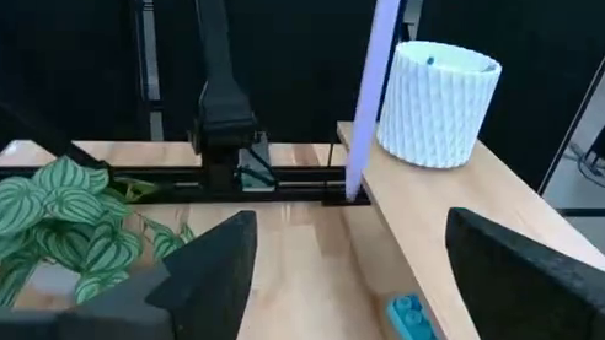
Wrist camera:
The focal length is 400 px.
Up or down relative to the camera picture to get the arm pointing at the teal block at 421,332?
Answer: down
whats the distance gripper tips -> the white ribbed cup at 438,104
Answer in m.
Answer: 0.351 m
How far does the TCP still need to travel forward to reach the level of the teal block at 421,332? Answer in m.
Answer: 0.235 m
What left-right shift would put the TCP in line with the teal block at 421,332? Answer in m.
Answer: 0.105 m right
